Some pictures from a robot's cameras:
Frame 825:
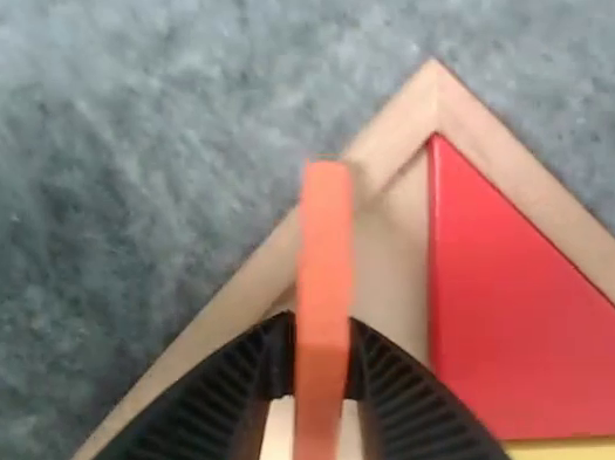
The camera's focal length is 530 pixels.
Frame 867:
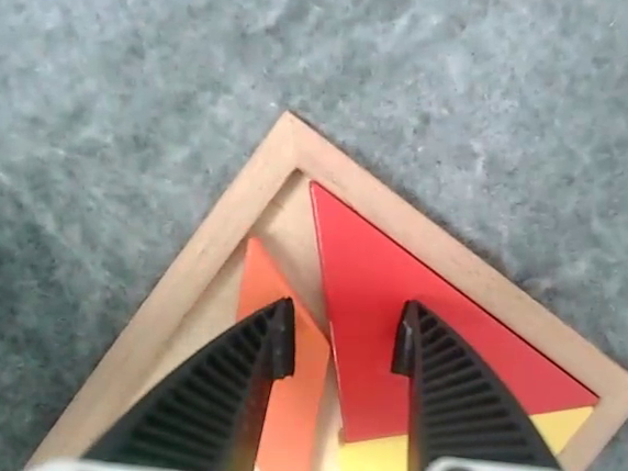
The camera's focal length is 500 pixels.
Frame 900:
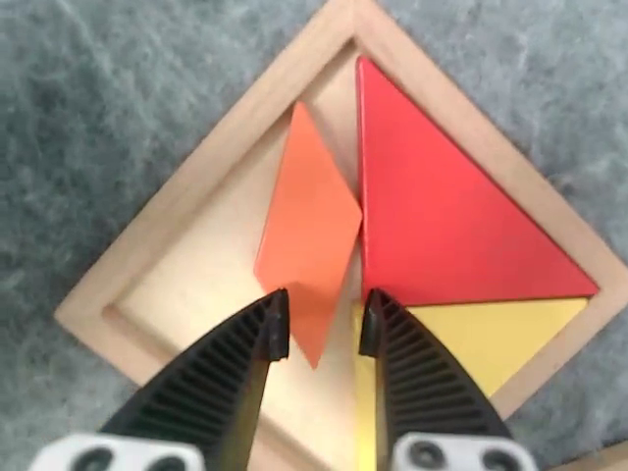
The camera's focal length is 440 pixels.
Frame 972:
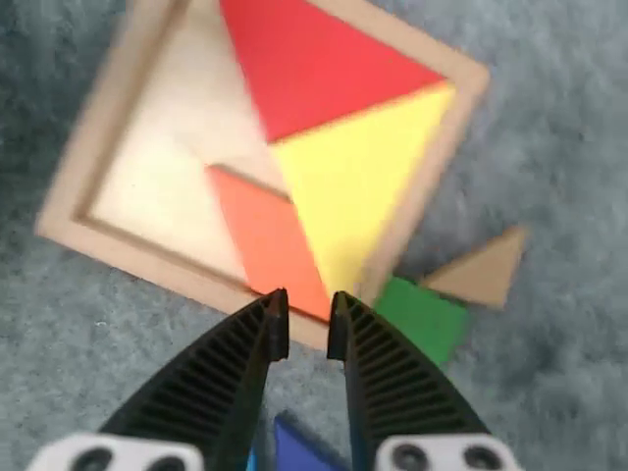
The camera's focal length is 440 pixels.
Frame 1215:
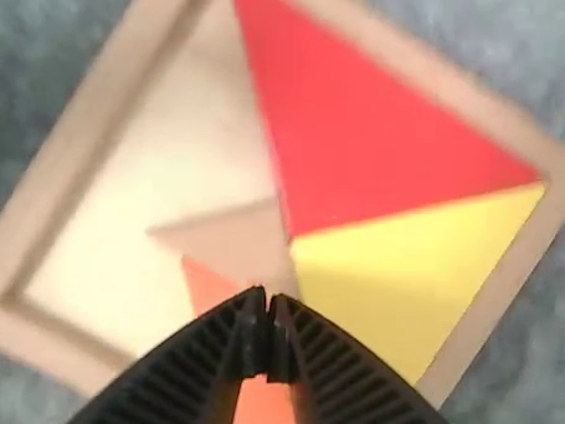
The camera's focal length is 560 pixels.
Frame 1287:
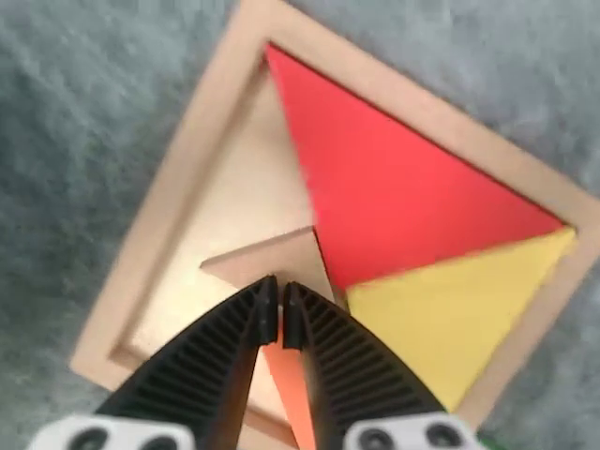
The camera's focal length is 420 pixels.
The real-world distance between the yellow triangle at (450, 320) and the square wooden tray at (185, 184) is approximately 8.6 centimetres.
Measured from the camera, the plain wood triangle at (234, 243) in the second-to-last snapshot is 14.6 centimetres away.
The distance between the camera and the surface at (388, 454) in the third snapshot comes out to 7.5 centimetres.
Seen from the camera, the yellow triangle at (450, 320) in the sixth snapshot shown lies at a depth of 12.5 centimetres.
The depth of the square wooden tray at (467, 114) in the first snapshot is 11.1 centimetres.
